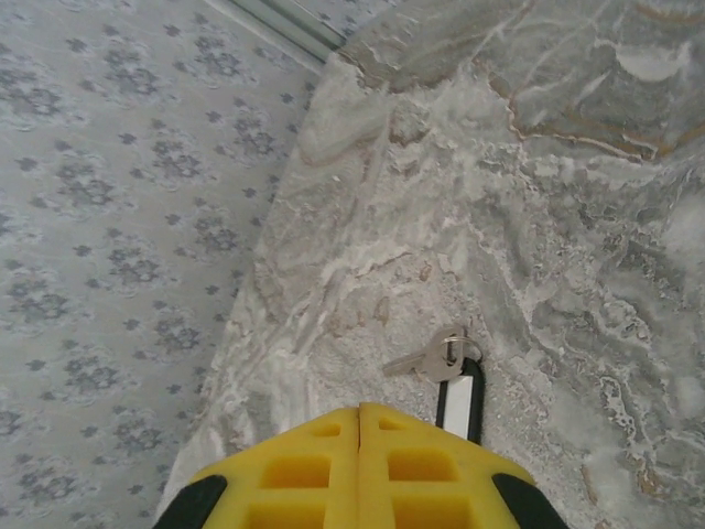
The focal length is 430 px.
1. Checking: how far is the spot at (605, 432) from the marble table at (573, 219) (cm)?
about 7.4 cm
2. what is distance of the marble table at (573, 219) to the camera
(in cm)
about 15.9 cm
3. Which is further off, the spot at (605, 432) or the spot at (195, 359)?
the spot at (195, 359)
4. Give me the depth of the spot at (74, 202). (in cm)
about 40.3 cm
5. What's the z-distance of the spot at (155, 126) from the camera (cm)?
about 42.9 cm
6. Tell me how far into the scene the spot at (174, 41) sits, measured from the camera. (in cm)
about 42.6 cm
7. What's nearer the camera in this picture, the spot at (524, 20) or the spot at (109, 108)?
the spot at (524, 20)
